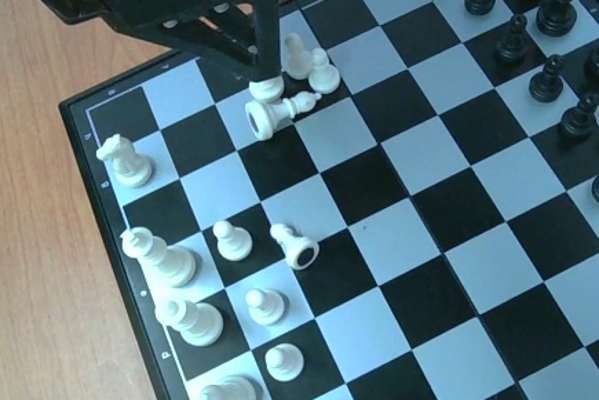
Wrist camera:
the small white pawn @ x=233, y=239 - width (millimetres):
15
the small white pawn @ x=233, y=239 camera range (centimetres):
24
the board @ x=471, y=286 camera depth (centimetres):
24
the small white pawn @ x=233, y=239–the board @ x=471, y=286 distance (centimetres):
11
